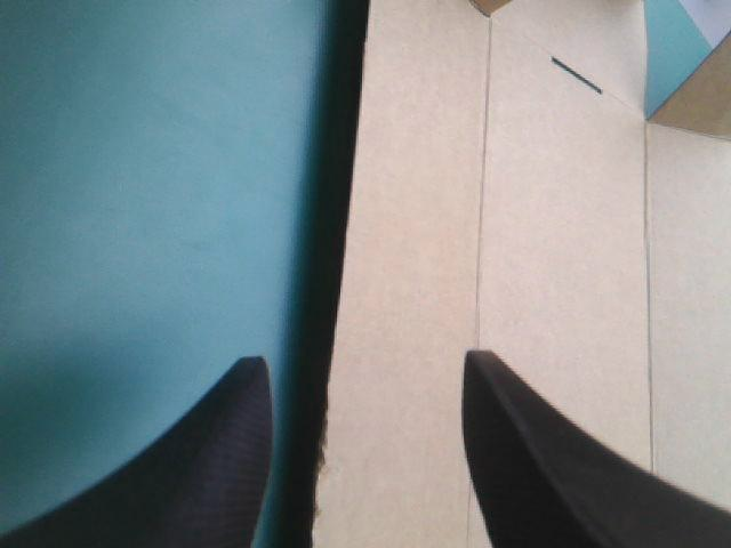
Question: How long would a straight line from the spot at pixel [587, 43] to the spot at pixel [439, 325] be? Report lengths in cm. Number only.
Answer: 24.3

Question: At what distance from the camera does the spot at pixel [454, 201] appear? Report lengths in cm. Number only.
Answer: 28.2

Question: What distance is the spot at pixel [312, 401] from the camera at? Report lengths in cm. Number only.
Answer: 21.8

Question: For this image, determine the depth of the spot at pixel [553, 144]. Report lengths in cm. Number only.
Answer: 34.7

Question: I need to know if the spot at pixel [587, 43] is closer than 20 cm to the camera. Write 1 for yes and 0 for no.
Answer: 0

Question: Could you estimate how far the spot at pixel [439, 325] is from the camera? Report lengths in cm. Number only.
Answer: 26.5

